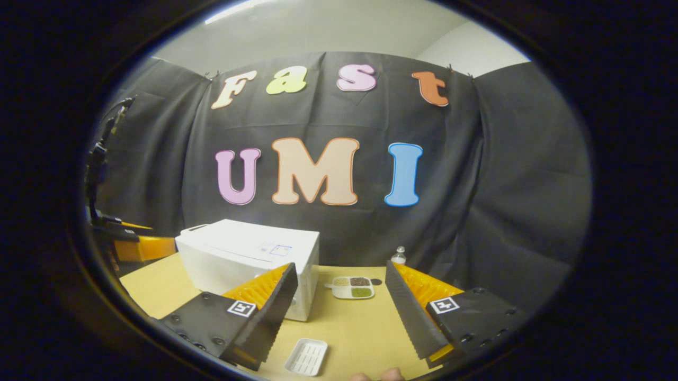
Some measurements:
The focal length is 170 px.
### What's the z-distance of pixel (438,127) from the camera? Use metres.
roughly 0.625 m

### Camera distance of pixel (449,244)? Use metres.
roughly 0.731 m

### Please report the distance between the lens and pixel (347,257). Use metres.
roughly 0.747 m

